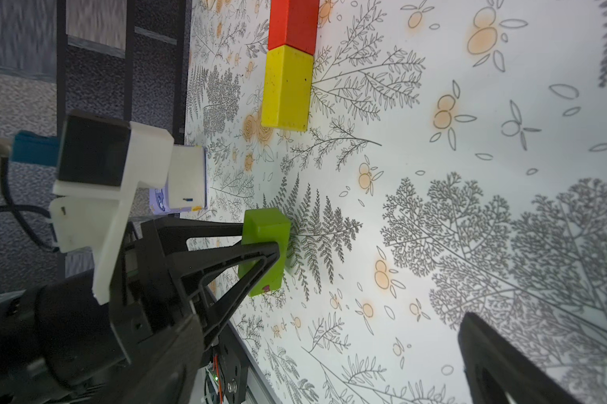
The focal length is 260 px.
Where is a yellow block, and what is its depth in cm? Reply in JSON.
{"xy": [287, 63], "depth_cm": 20.7}
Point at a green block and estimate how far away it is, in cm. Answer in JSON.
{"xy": [266, 223], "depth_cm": 20.7}
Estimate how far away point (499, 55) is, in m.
0.119
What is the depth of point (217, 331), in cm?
17.9
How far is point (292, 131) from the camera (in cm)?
22.7
